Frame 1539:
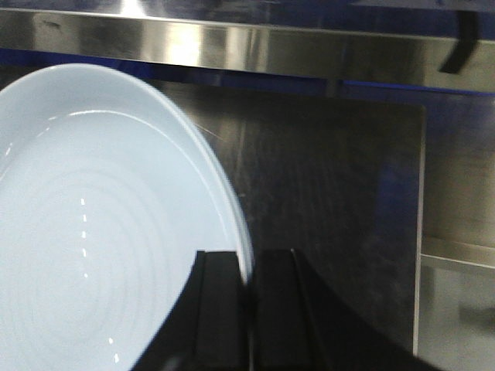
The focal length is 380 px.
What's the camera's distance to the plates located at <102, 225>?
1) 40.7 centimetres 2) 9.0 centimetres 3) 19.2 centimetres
3
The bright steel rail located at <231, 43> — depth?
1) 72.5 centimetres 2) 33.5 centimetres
2
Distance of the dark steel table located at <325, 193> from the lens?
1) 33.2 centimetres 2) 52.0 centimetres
1
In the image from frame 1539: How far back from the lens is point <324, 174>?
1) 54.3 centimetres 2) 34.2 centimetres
2
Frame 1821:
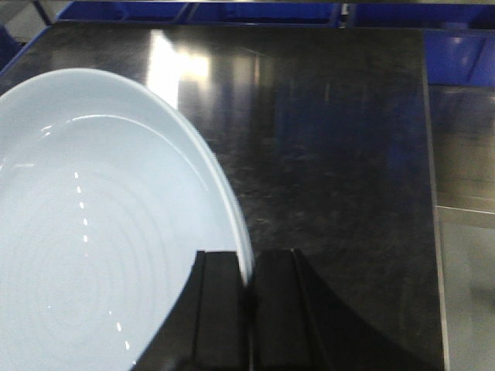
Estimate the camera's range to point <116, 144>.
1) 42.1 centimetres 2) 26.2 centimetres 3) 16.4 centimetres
3
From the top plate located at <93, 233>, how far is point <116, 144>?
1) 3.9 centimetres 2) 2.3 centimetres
1
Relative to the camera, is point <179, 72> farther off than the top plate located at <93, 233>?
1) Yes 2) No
1
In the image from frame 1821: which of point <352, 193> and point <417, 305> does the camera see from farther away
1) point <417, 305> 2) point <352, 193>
2
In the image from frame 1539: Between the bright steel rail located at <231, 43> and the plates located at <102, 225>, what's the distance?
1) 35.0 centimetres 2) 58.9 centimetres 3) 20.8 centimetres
3
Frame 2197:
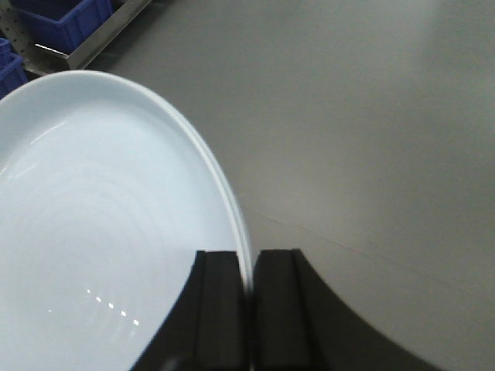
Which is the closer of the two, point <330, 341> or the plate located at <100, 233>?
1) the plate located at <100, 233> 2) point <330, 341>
2
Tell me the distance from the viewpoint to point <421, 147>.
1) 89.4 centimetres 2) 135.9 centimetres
2
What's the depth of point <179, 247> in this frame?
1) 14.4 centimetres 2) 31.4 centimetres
1
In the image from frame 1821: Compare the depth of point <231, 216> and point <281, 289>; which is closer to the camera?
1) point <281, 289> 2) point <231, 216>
1
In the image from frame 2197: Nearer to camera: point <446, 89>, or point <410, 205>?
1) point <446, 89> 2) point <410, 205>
2
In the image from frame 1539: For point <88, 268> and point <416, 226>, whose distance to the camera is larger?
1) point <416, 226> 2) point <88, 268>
1
